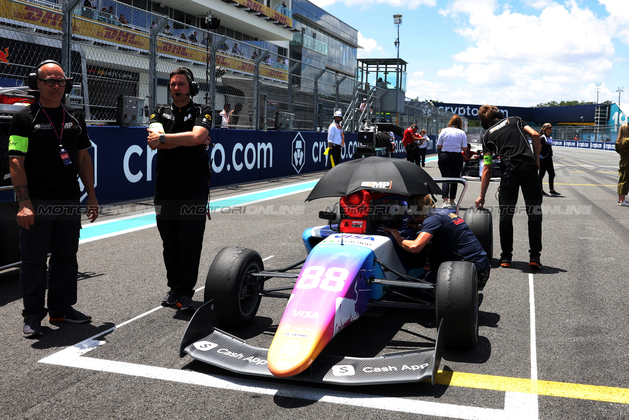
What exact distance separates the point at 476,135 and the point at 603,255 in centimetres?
1513

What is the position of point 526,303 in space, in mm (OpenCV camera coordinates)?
(1844, 814, 4879)

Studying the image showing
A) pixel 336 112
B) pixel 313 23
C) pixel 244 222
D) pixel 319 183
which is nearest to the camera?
pixel 319 183

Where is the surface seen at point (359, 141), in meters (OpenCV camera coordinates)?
(1.38, -2.08, 17.05)

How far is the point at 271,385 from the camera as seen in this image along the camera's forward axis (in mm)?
3225

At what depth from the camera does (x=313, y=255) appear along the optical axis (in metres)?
3.85

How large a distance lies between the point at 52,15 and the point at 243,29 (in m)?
35.0

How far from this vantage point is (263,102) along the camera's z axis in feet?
49.6

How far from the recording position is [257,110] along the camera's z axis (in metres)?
14.8

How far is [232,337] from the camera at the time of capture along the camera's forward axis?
3557 millimetres

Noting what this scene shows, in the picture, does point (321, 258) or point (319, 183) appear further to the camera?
point (319, 183)

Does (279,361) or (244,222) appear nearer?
(279,361)

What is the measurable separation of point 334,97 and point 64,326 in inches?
680

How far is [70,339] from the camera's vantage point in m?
3.90

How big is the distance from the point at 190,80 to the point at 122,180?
6.25m

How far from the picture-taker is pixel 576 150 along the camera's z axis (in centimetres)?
5619

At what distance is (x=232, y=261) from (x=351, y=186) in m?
1.21

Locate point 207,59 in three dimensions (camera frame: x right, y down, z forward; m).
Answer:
(-2.41, -3.36, 12.57)

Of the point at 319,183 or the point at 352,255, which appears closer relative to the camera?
the point at 352,255

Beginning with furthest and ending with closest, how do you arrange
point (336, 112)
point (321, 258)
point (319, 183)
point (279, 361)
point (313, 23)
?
1. point (313, 23)
2. point (336, 112)
3. point (319, 183)
4. point (321, 258)
5. point (279, 361)

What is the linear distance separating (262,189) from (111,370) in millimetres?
10215

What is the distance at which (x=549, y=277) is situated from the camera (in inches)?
228

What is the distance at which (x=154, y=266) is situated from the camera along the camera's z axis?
19.4 feet
